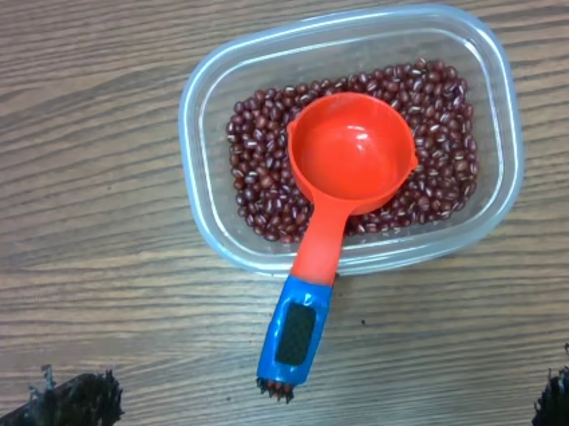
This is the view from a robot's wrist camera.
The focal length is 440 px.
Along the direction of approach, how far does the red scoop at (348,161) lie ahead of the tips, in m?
0.164
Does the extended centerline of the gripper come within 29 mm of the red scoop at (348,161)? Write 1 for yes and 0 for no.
1
